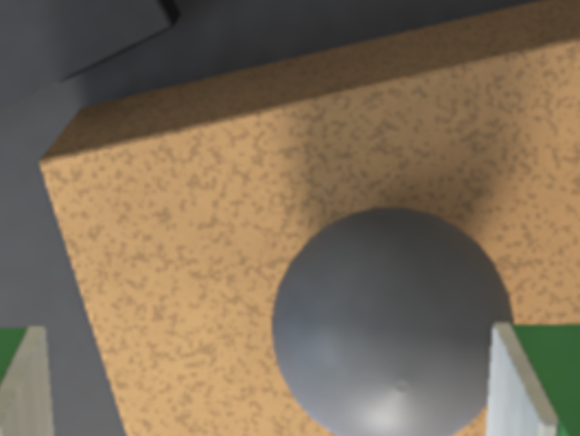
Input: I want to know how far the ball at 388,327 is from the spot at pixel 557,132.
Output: 76mm
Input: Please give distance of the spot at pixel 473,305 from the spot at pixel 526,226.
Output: 51mm
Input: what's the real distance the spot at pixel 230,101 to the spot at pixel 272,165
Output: 24mm
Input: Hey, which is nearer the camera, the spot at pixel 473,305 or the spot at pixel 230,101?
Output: The spot at pixel 473,305
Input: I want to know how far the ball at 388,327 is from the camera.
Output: 225mm
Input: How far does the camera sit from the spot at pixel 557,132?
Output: 266mm
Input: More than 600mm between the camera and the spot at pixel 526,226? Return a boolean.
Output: False
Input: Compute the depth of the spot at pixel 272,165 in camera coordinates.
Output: 270mm
